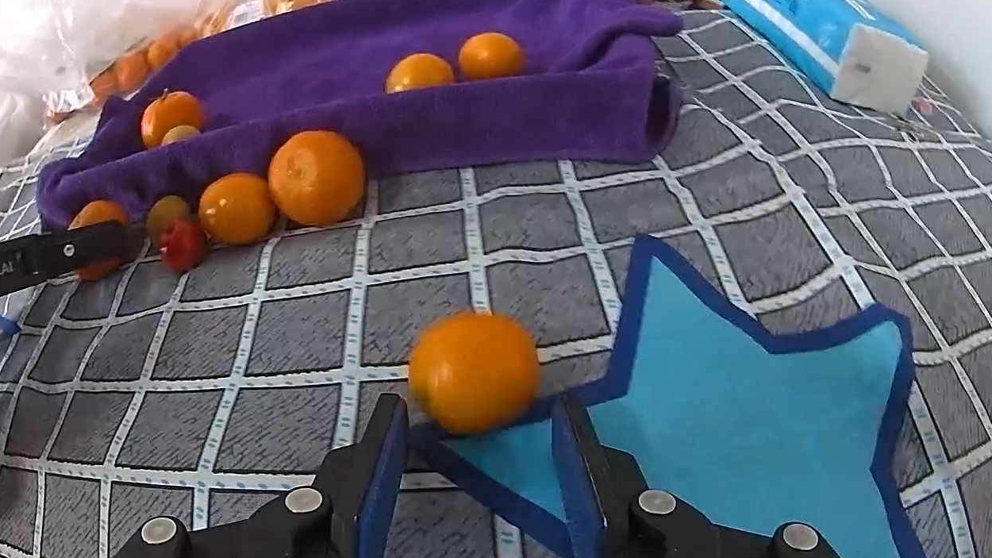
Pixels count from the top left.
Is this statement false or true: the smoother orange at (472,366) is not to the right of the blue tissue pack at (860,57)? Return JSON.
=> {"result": "true"}
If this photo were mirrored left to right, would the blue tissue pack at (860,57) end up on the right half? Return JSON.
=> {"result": "no"}
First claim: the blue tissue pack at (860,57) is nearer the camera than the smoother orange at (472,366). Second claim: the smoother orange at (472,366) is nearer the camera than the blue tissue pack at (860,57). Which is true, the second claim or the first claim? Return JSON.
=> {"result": "the second claim"}
